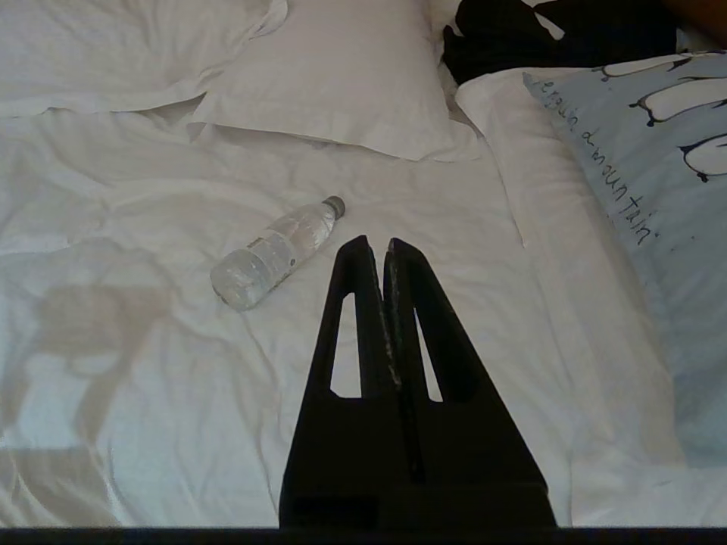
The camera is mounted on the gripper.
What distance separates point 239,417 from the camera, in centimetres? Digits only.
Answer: 47
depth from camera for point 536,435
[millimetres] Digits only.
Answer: 475
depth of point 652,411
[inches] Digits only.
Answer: 17
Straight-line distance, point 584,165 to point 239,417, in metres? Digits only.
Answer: 0.47
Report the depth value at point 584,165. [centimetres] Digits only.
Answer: 57
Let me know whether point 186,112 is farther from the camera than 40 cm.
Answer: yes
